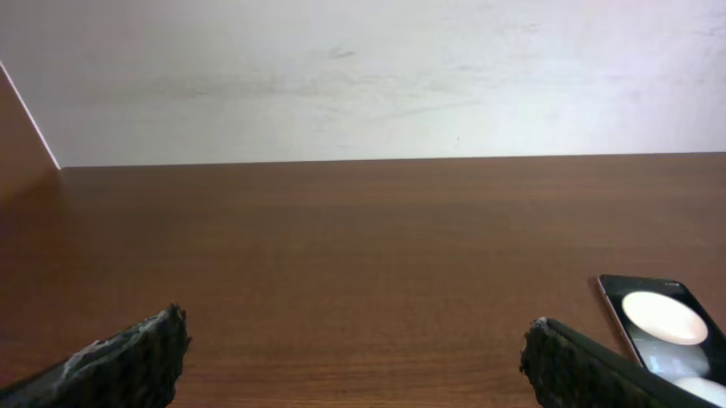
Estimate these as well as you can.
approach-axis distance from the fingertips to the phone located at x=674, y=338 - 6 inches
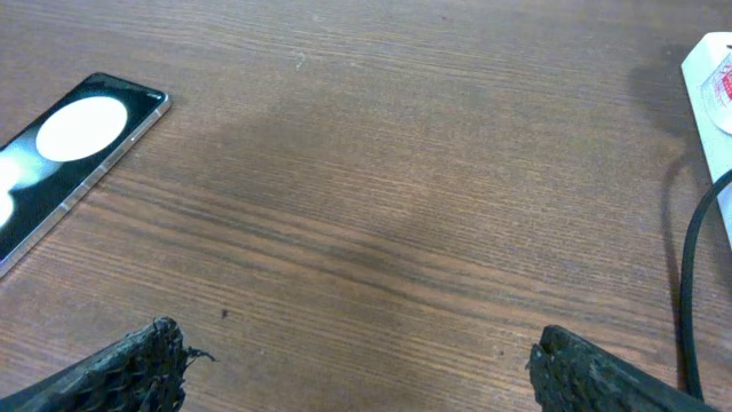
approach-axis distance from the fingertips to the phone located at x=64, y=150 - 6 inches
